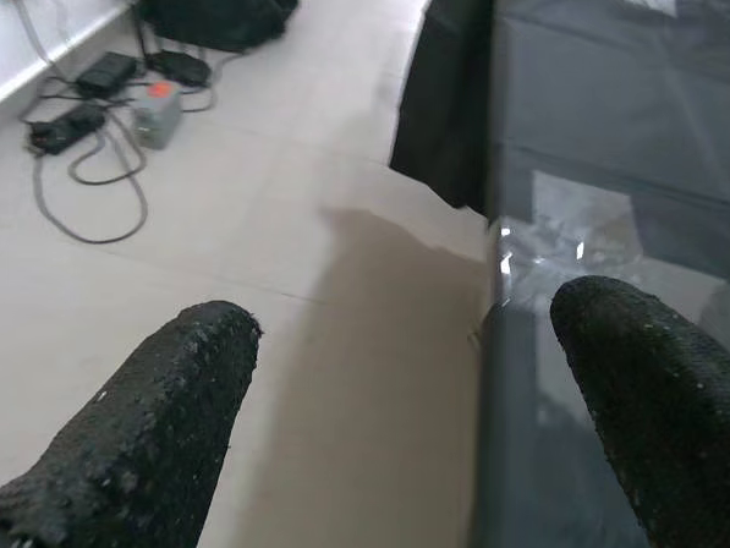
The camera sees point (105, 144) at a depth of 1227 mm.
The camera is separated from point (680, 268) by 288 mm.
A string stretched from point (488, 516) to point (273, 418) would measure 723 mm.
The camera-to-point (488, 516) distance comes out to 190 mm.
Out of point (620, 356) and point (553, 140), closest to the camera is point (620, 356).
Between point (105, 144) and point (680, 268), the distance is 1286 mm.
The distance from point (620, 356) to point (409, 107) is 894 mm.
